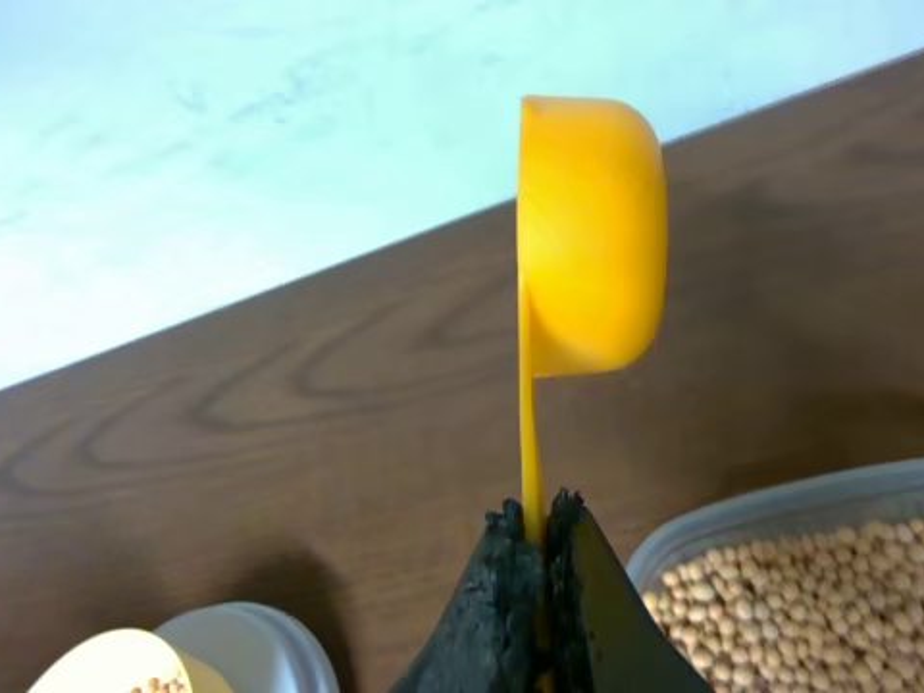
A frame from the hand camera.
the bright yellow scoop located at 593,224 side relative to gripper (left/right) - right
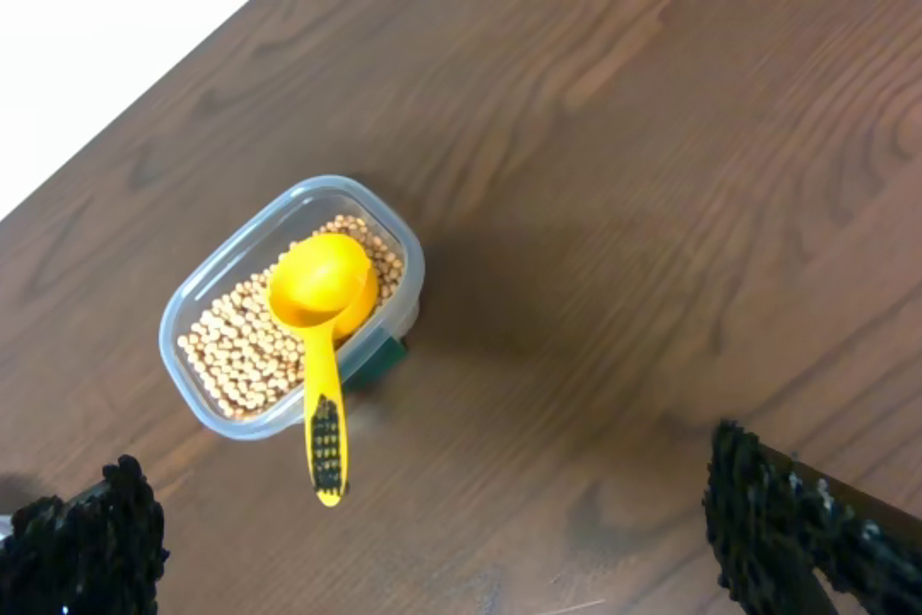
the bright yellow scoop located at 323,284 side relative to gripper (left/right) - left
